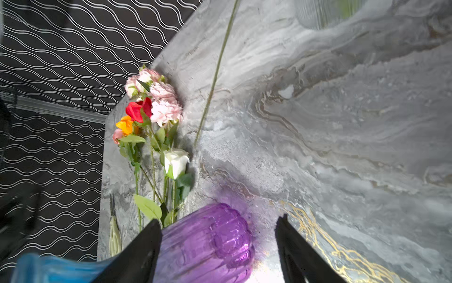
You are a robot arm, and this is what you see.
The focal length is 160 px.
Teleop here, how wide is the white rosebud seen at (176, 156) so I can set the jaws?
0.044 meters
Estimate the camera's range to the white rosebud seen at (176, 156).
0.306 meters
